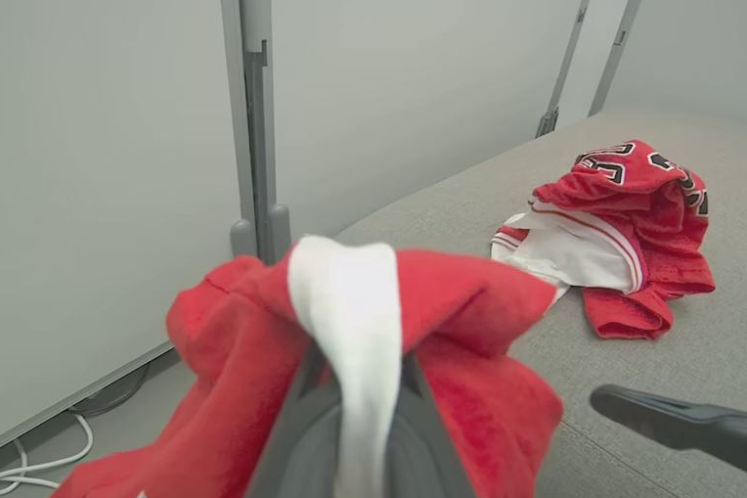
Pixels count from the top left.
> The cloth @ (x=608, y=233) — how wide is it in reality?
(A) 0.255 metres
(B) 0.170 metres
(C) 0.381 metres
B
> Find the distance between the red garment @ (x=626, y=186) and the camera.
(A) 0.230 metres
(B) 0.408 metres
B
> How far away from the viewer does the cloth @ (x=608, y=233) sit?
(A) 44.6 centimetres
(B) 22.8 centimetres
A
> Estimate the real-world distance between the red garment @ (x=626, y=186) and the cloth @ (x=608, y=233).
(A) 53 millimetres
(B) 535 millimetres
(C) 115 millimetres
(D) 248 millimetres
A
